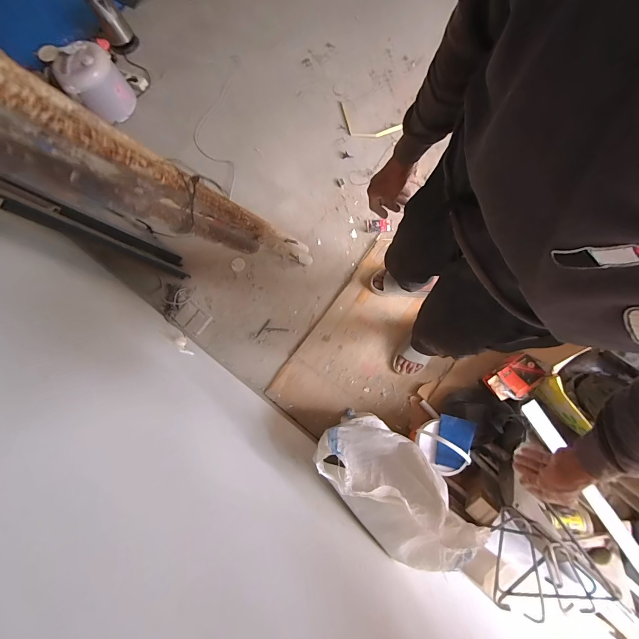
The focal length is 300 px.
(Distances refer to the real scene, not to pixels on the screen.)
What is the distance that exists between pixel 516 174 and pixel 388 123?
141.0 cm

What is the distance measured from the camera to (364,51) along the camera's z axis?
151.1 cm

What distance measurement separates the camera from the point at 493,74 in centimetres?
22.9

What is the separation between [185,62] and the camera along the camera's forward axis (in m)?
1.586

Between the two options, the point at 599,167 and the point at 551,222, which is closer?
the point at 599,167

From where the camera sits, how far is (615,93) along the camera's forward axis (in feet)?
0.494

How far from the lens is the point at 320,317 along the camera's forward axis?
4.049ft

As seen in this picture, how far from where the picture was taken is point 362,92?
1444mm

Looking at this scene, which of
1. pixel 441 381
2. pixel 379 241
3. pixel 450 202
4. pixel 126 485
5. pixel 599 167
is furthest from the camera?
pixel 379 241

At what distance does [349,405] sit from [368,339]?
0.855 ft

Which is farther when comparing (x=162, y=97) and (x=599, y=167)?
(x=162, y=97)

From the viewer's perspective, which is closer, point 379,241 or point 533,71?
point 533,71

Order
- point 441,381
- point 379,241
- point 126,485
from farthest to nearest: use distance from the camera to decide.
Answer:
point 379,241, point 441,381, point 126,485

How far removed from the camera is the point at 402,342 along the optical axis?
3.790ft

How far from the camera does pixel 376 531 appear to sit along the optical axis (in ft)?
2.068

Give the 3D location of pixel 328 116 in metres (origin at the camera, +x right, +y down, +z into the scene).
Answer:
(0.044, -0.956, 1.427)

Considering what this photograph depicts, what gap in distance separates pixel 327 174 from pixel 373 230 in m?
0.351

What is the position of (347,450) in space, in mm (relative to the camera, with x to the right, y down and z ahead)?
(60, 284, 657)

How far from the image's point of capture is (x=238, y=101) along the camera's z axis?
1473 millimetres

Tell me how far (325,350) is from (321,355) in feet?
0.074

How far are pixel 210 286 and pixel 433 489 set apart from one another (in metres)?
1.131

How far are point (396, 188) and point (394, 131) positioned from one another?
3.282 ft

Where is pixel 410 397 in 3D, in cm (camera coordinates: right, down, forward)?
(33.0, 28.2, 110.1)
